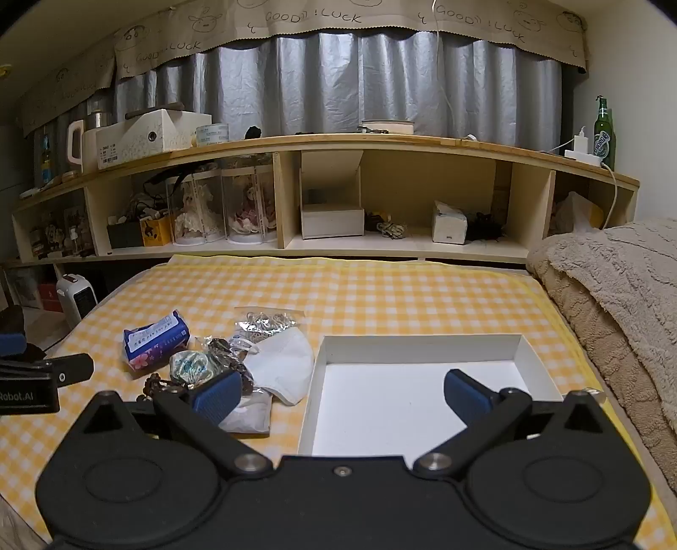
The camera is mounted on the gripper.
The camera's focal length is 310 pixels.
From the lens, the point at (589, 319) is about 18.2 in away.
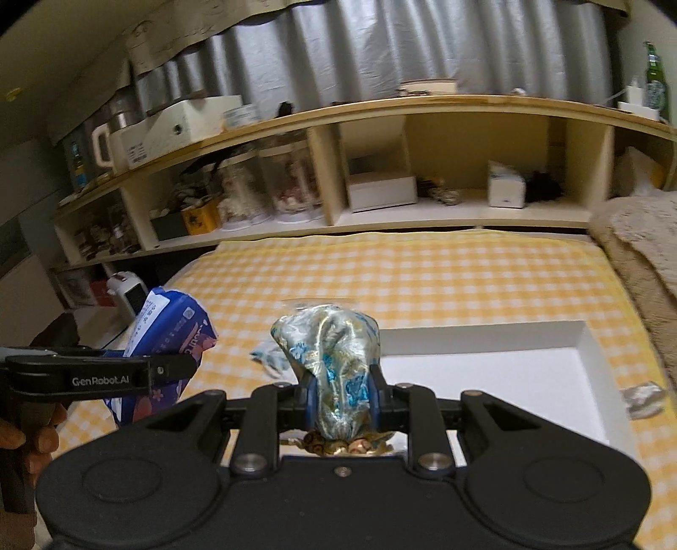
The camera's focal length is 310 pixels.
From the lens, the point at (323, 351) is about 4.7 in away.
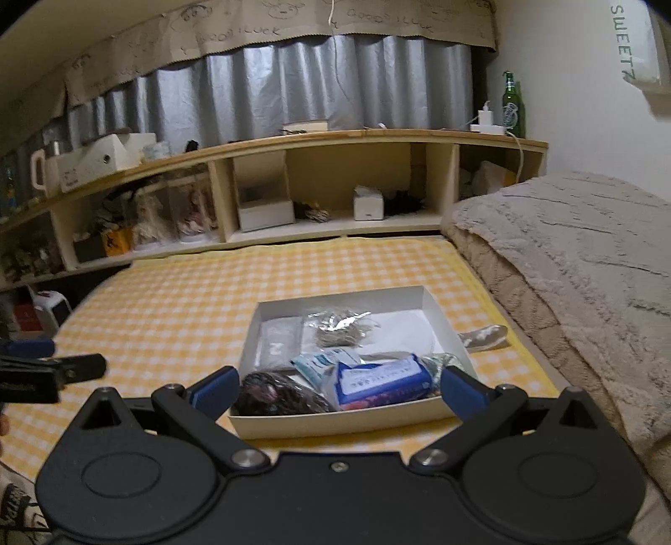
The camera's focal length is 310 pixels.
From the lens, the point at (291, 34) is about 31.9 in away.
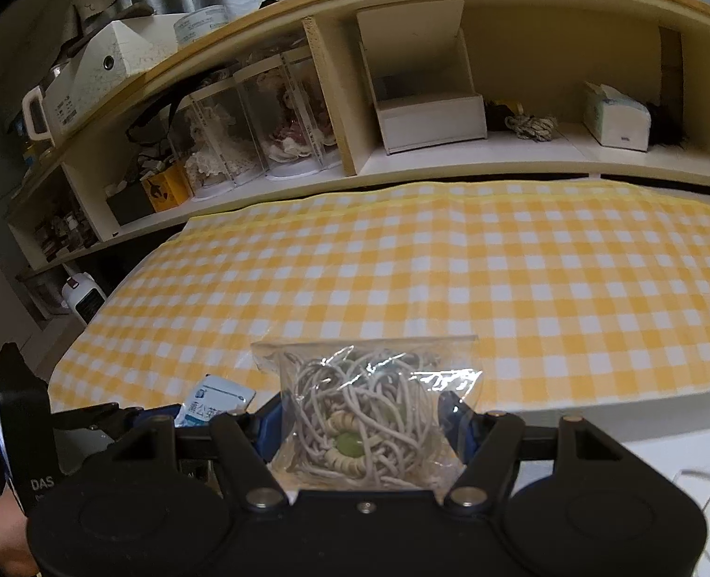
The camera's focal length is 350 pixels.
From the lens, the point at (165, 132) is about 23.4 in away.
